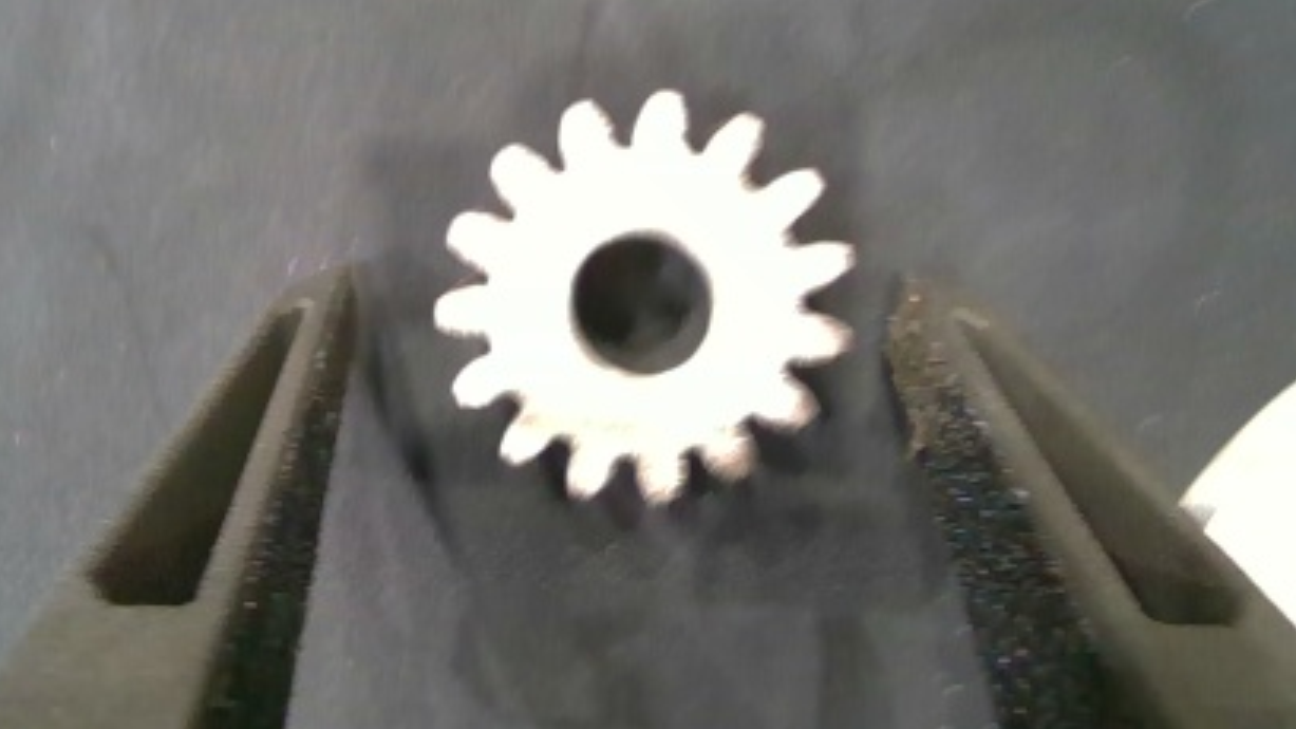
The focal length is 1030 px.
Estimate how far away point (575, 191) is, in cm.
10.8
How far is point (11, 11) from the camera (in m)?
0.131
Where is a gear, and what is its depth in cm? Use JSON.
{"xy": [651, 198], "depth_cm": 10.7}
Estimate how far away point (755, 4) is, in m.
0.127
